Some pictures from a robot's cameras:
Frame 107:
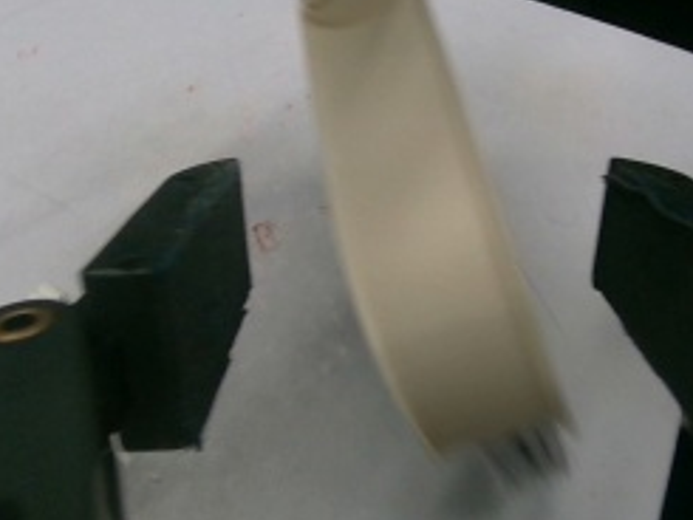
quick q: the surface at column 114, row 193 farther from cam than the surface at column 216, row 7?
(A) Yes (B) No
(B) No
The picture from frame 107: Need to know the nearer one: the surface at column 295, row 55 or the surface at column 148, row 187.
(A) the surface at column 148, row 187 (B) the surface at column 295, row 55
(A) the surface at column 148, row 187
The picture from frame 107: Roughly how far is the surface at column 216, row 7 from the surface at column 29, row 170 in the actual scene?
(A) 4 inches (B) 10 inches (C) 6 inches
(C) 6 inches
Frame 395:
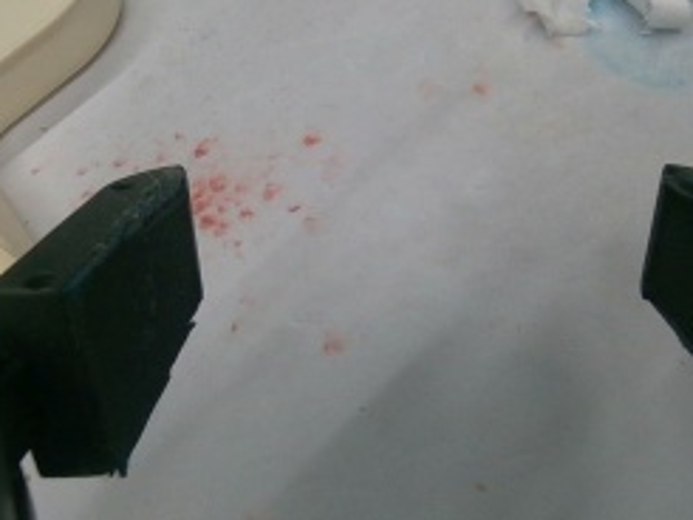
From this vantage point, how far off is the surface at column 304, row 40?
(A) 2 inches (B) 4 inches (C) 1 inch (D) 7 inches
(D) 7 inches
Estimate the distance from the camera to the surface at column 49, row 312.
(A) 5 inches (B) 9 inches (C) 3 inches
(C) 3 inches
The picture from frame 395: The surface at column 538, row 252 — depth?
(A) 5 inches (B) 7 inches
(A) 5 inches
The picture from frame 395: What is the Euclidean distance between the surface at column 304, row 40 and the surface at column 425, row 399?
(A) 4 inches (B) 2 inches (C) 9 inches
(A) 4 inches
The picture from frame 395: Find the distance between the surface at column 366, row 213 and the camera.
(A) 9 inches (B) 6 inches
(B) 6 inches
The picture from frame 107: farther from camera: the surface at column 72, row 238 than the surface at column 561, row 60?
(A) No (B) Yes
(A) No
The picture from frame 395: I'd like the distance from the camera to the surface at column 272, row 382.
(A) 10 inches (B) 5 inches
(B) 5 inches
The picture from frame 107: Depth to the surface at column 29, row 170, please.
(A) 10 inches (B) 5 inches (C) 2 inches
(A) 10 inches
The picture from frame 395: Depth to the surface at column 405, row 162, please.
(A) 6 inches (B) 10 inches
(A) 6 inches
